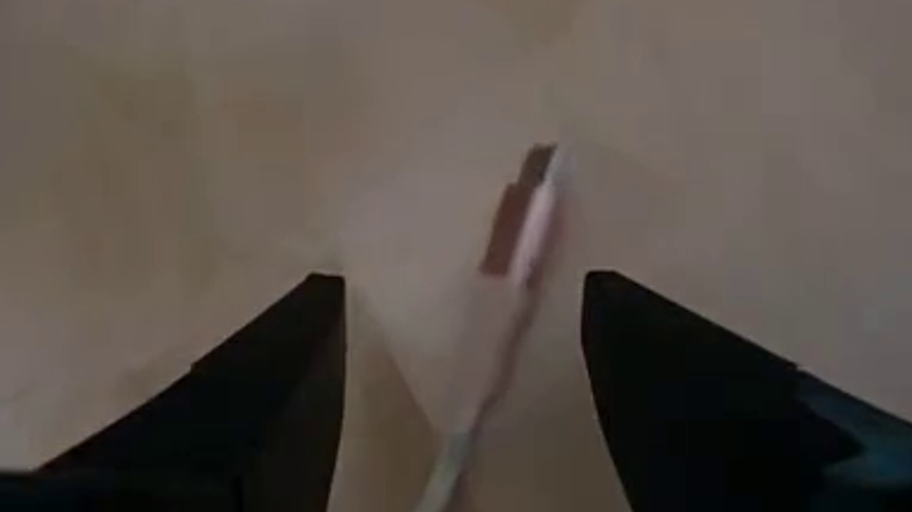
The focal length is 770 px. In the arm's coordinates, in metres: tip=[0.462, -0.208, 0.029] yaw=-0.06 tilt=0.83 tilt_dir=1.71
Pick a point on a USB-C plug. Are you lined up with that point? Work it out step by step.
USB-C plug: pixel (525, 205)
Where the gripper would land, going straight down: (474, 338)
Error right in the image ≈ 0.010 m
Error up in the image ≈ 0.022 m
Image right, in the arm's axes = (cos(yaw), sin(yaw)) = (cos(-0.06), sin(-0.06)) = (0.998, -0.060)
Image up, in the arm's axes = (-sin(yaw), cos(yaw)) = (0.060, 0.998)
Move = error right * image right + error up * image up = 0.010 * (0.998, -0.060) + 0.022 * (0.060, 0.998) = (0.011, 0.021) m
Target = tip + move = (0.462, -0.208) + (0.011, 0.021) = (0.473, -0.187) m
Length of the move = sqrt(0.011^2 + 0.021^2) = 0.024 m
Lined up (within 0.02 m)? 0.024 >= 0.02, so no
